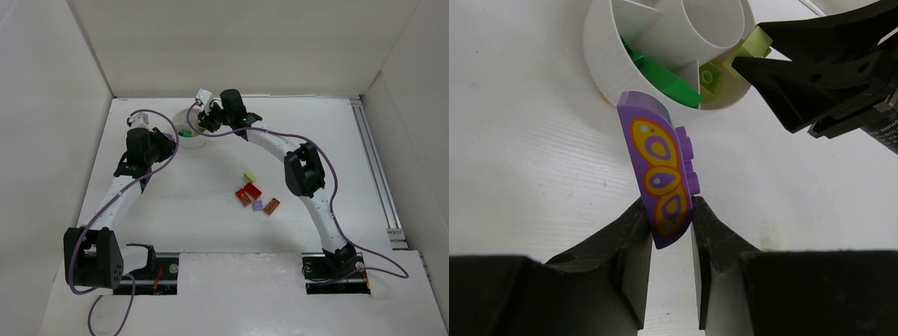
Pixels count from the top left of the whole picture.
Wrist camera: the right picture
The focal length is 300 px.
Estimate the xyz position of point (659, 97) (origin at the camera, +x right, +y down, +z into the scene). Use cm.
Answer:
(-1.0, -5.3, 22.4)

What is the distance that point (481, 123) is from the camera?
0.242 meters

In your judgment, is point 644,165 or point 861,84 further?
point 861,84

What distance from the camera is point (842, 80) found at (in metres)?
0.177

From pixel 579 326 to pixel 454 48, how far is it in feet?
0.870

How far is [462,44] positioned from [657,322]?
0.306 metres

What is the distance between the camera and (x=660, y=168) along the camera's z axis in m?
0.118

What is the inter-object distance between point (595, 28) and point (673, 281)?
25.5 centimetres

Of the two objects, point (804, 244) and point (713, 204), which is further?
point (804, 244)

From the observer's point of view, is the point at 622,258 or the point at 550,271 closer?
the point at 550,271

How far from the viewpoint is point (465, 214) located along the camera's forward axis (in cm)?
23.2

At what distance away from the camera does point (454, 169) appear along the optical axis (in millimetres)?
230

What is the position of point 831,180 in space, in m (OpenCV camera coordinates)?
(0.270, 0.021, 0.500)

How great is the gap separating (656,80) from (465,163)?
0.527 feet

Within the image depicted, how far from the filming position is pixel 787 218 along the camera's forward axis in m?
0.431

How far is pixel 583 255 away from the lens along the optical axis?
0.251ft

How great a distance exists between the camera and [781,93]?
239 mm
